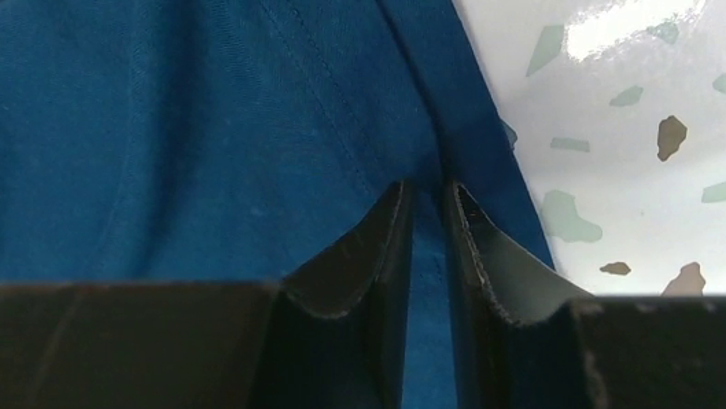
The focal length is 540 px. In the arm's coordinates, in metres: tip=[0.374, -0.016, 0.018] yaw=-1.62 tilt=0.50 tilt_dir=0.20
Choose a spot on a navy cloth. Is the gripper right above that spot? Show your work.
Navy cloth: pixel (207, 92)
Spot straight below the gripper: (428, 185)
Gap right in the image ≈ -0.059 m
Gap up in the image ≈ 0.027 m
Image right, in the arm's axes = (cos(yaw), sin(yaw)) = (cos(-1.62), sin(-1.62)) = (-0.049, -0.999)
Image up, in the arm's axes = (-sin(yaw), cos(yaw)) = (0.999, -0.049)
Move = gap right × image right + gap up × image up = -0.059 × (-0.049, -0.999) + 0.027 × (0.999, -0.049) = (0.030, 0.058) m
Target = tip + move = (0.374, -0.016) + (0.030, 0.058) = (0.404, 0.042) m
Distance to move = √(0.030² + 0.058²) = 0.065 m
Lined up (within 0.02 m)? 0.065 ≥ 0.02, so no
